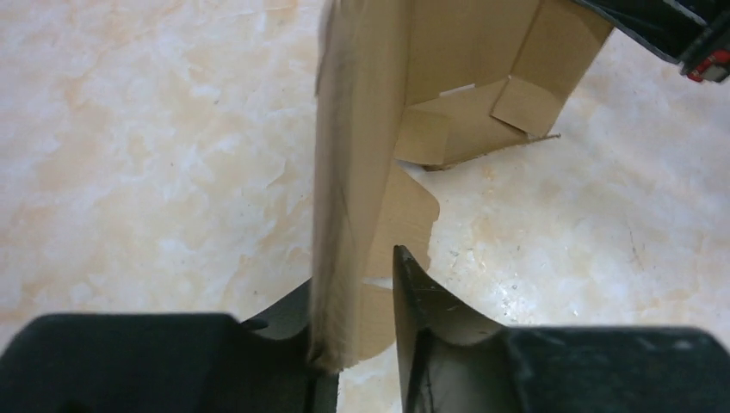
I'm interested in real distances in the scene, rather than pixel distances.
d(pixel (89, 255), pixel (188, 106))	13.6 cm
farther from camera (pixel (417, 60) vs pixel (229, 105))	pixel (229, 105)
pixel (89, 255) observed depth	26.0 cm
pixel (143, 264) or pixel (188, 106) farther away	pixel (188, 106)
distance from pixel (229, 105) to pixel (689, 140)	38.0 cm
